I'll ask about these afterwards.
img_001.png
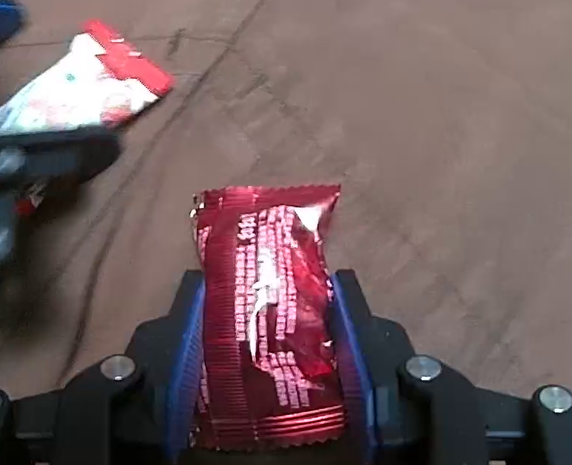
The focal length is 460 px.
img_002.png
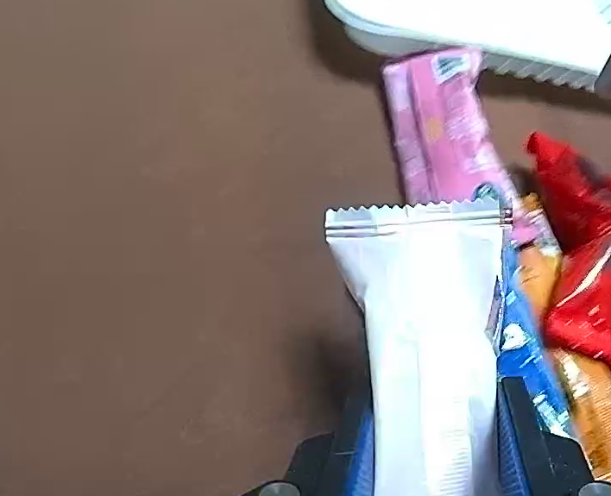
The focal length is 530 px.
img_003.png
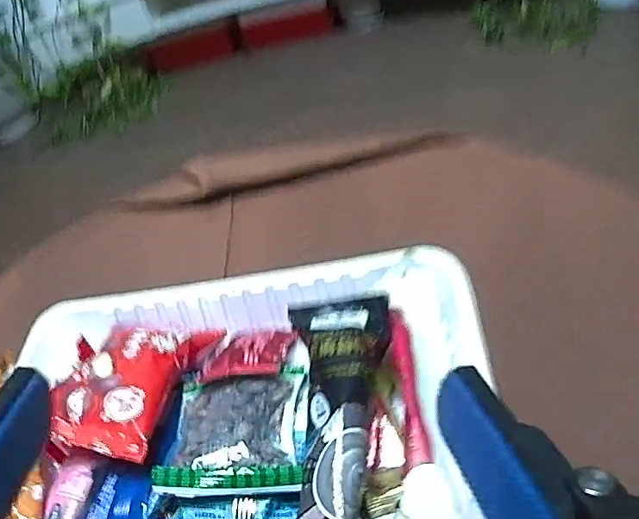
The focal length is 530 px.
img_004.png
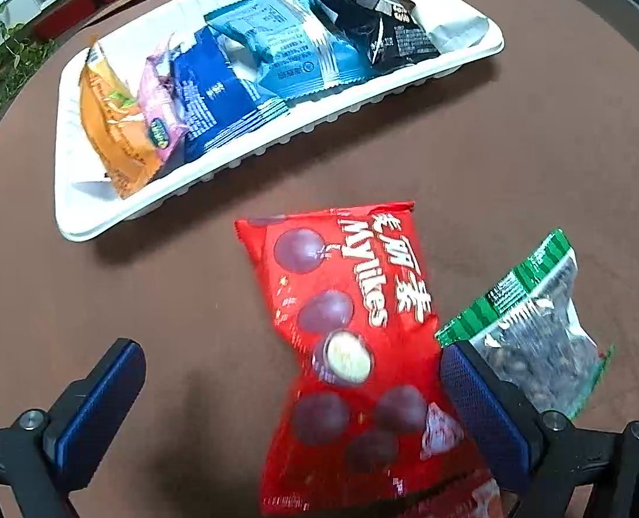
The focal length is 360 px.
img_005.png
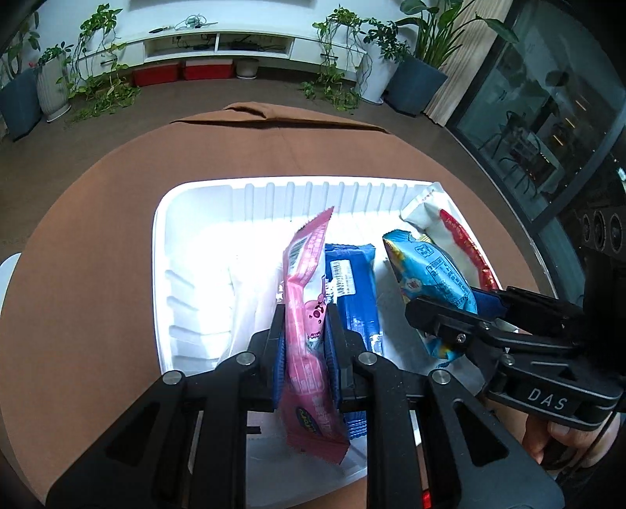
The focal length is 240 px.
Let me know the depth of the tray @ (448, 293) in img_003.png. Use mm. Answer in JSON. {"value_mm": 279}
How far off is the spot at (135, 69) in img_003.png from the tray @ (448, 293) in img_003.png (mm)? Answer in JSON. {"value_mm": 2016}
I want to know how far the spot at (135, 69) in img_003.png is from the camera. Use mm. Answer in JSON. {"value_mm": 1950}
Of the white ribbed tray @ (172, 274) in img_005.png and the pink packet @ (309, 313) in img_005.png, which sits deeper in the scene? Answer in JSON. {"value": "white ribbed tray"}
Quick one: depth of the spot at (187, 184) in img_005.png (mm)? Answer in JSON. {"value_mm": 155}
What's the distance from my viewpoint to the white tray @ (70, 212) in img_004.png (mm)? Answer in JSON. {"value_mm": 167}
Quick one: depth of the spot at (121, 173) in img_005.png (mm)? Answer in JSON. {"value_mm": 213}
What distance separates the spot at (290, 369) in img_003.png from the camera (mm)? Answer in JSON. {"value_mm": 257}
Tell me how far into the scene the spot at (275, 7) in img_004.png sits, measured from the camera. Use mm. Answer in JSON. {"value_mm": 204}
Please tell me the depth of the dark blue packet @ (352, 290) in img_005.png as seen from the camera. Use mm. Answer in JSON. {"value_mm": 135}
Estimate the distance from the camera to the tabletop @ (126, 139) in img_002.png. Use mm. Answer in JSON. {"value_mm": 230}
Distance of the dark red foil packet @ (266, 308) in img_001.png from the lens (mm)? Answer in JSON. {"value_mm": 103}
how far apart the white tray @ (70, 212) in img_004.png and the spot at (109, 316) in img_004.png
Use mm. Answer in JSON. {"value_mm": 66}
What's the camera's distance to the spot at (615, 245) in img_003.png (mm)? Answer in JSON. {"value_mm": 309}
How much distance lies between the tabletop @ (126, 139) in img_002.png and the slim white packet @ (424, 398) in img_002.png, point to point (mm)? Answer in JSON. {"value_mm": 180}
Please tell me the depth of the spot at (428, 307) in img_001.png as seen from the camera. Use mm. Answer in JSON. {"value_mm": 133}
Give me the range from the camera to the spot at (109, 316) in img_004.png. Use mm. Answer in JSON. {"value_mm": 185}
